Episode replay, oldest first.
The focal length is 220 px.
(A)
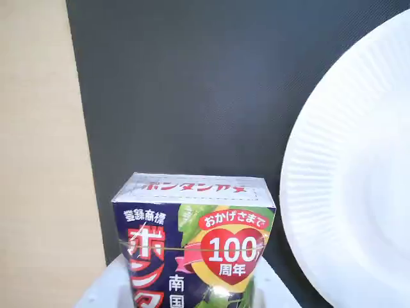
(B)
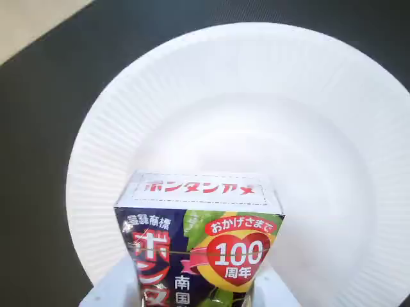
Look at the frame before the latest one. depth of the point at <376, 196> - 12 cm
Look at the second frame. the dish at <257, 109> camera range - 13 cm
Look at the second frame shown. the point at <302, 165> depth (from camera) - 14 cm
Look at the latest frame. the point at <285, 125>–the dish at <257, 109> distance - 2 cm
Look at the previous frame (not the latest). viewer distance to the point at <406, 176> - 11 cm
